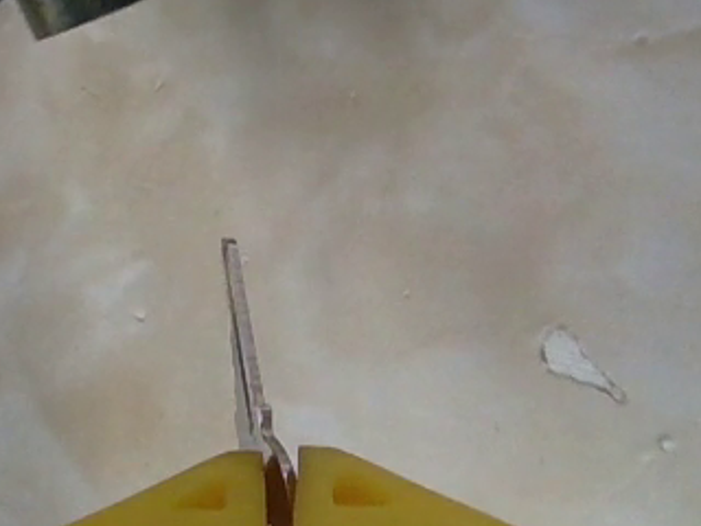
Q1. Is the camera closer to pixel (191, 364) than to pixel (677, 215)?
A: Yes B: No
A1. B

Q2. camera to pixel (207, 158) distance pls
A: 36.7 centimetres B: 15.2 centimetres C: 23.6 centimetres D: 9.8 centimetres
A2. B

Q3. Tell me the distance from the viewpoint to pixel (97, 104).
A: 29.8 centimetres B: 16.7 centimetres
A3. B

Q4. pixel (441, 367) vs pixel (106, 393), which is further away
A: pixel (441, 367) B: pixel (106, 393)
A4. B

